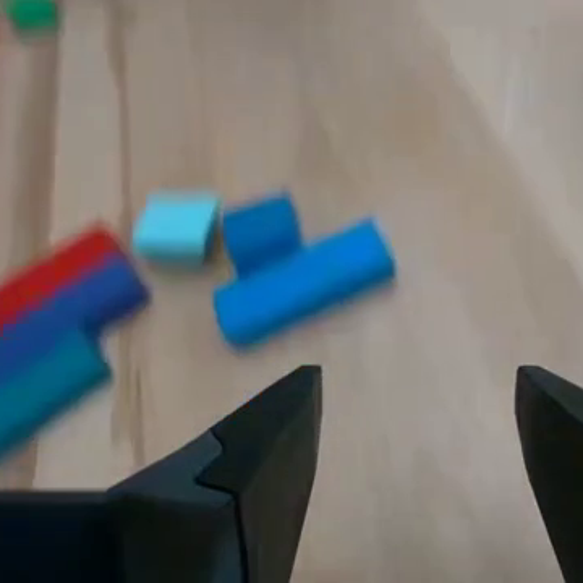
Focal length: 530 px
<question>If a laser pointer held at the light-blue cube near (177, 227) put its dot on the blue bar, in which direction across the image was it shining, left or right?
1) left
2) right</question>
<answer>2)</answer>
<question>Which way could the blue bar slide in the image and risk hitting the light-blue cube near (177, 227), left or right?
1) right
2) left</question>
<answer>2)</answer>
